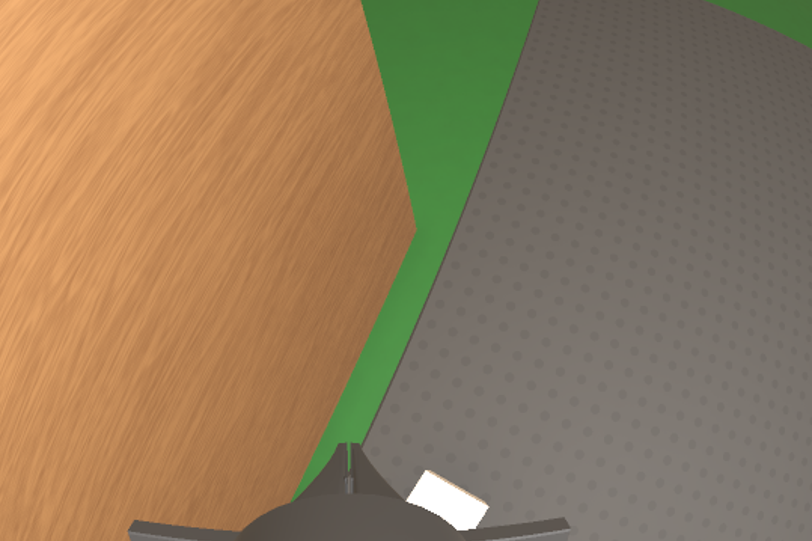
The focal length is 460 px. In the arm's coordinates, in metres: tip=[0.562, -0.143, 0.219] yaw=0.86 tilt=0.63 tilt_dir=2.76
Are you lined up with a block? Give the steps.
Block: at (448, 501)
Where the gripper would land if lowered straight down: (395, 464)
Offset right in the image ≈ 0.032 m
Offset up in the image ≈ -0.021 m
Image right, in the arm's axes = (cos(yaw), sin(yaw)) = (cos(0.86), sin(0.86)) = (0.652, 0.758)
Image up, in the arm's axes = (-sin(yaw), cos(yaw)) = (-0.758, 0.652)
Move = offset right × image right + offset up × image up = 0.032 × (0.652, 0.758) + (-0.021) × (-0.758, 0.652) = (0.037, 0.011) m
Target = tip + move = (0.562, -0.143) + (0.037, 0.011) = (0.599, -0.132) m
Length of the move = √(0.037² + 0.011²) = 0.039 m
Lined up (within 0.02 m)? 0.039 ≥ 0.02, so no
